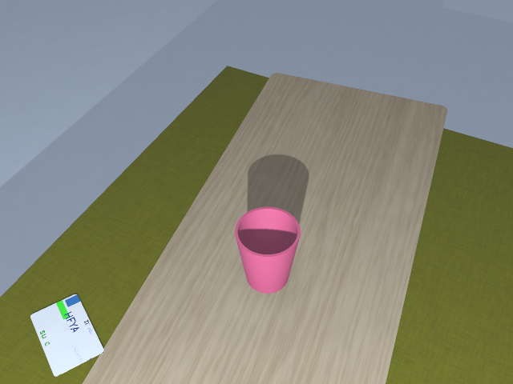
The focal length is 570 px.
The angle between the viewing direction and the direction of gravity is 44°.
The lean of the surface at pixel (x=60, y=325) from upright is 90°.
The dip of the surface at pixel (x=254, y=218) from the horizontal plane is 82°.
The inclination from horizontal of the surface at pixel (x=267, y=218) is 82°.
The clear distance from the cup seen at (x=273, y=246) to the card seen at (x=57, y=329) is 171 millimetres.
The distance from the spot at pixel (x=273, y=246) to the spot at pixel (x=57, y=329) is 255 millimetres.
